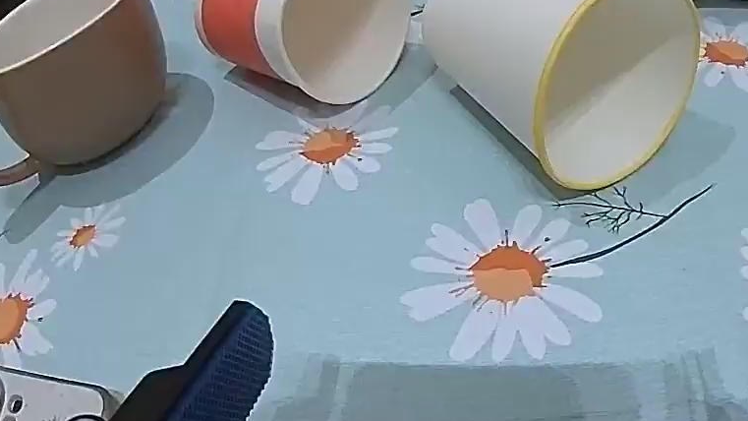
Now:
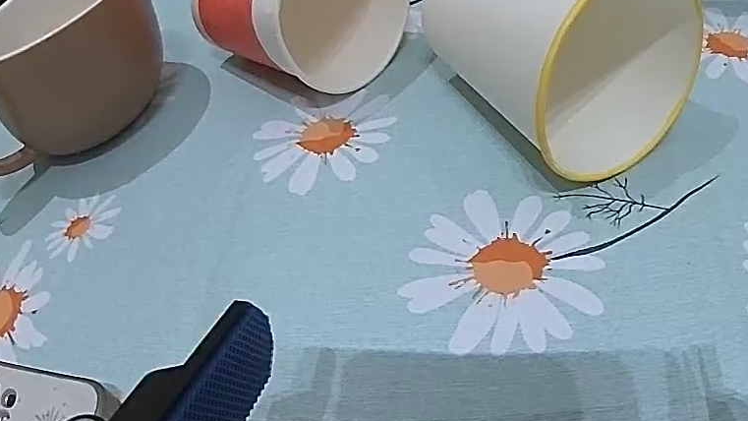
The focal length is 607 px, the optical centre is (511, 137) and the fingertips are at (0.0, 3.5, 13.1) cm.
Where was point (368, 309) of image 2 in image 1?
[369, 317]
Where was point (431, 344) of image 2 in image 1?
[432, 351]
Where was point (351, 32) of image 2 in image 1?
[353, 44]
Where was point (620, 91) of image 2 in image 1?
[618, 101]
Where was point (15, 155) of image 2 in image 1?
[20, 165]
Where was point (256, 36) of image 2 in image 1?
[258, 48]
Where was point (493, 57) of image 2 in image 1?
[493, 68]
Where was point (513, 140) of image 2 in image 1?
[513, 149]
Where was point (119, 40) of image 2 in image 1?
[123, 52]
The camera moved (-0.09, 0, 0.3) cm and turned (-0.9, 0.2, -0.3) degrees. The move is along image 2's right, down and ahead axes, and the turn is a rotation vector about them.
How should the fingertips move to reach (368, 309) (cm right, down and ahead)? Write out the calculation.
In image 1: (369, 317)
Lens distortion: small
Corrected for the turn = (369, 317) rotated by (0.9, -0.2, 0.3) degrees = (366, 306)
Shift in y = 306 - 309 = -3 px, too small to triangulate
Depth by eye ≈ 17.2 cm
Right of the camera ≈ -4.3 cm
Down from the camera ≈ 5.1 cm
Offset = (right, down, depth) - fingertips = (-4.3, 5.1, 17.2) - (0.0, 3.5, 13.1) = (-4.3, 1.6, 4.1) cm
Is that point where the fingertips would close? no
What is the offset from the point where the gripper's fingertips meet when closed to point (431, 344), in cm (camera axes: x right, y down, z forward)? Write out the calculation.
In image 1: (432, 351)
Lens distortion: small
Corrected for the turn = (432, 351) rotated by (0.9, -0.2, 0.3) degrees = (429, 340)
Shift in y = 340 - 344 = -4 px, too small to triangulate
Depth by eye ≈ 16.2 cm
Right of the camera ≈ -2.3 cm
Down from the camera ≈ 5.8 cm
Offset = (right, down, depth) - fingertips = (-2.3, 5.8, 16.2) - (0.0, 3.5, 13.1) = (-2.3, 2.3, 3.1) cm
Is that point where the fingertips would close? no
